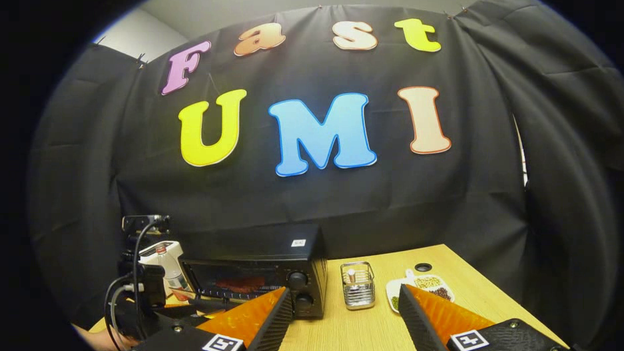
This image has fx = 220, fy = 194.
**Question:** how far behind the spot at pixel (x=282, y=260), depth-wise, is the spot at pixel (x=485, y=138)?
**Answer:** Around 23.9 cm deeper.

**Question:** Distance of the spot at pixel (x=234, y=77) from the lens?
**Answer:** Its depth is about 76.7 cm.

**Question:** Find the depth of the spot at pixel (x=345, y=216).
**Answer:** 70.5 cm, roughly.

